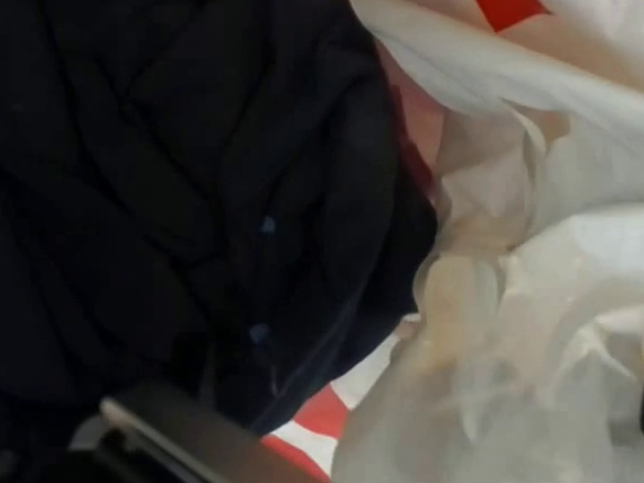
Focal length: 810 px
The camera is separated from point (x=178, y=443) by 10.3 centimeters.
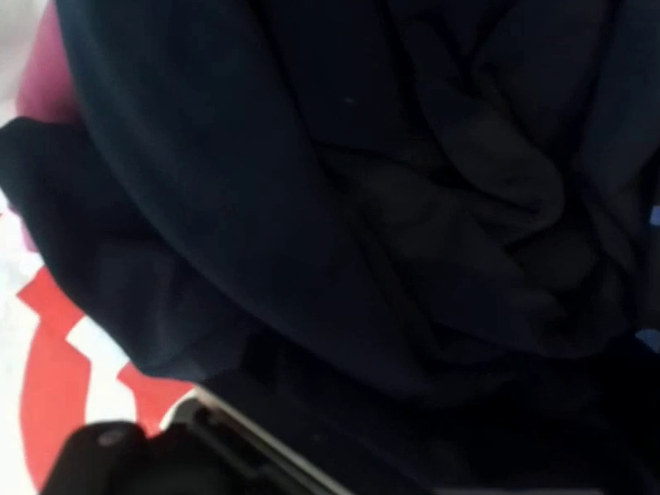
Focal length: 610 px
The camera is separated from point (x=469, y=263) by 15.3 centimeters.
